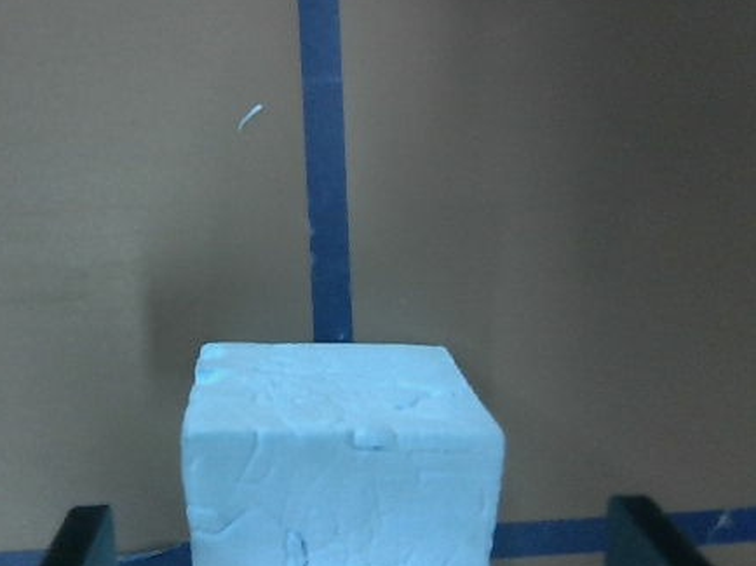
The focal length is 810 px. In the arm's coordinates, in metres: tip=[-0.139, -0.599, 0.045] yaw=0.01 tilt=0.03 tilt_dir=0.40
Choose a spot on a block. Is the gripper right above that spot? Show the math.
Block: at (340, 497)
Where the gripper would land: (354, 519)
Gap right in the picture ≈ -0.004 m
Gap up in the picture ≈ 0.010 m
Picture right, in the arm's axes = (cos(yaw), sin(yaw)) = (cos(0.01), sin(0.01)) = (1.000, 0.010)
Picture up, in the arm's axes = (-sin(yaw), cos(yaw)) = (-0.010, 1.000)
Move = gap right · picture right + gap up · picture up = -0.004 · (1.000, 0.010) + 0.010 · (-0.010, 1.000) = (-0.004, 0.010) m
Goal = tip + move = (-0.139, -0.599) + (-0.004, 0.010) = (-0.143, -0.589) m
Distance to move = √((-0.004)² + 0.010²) = 0.011 m
Lined up (within 0.02 m)? 0.011 < 0.02, so yes
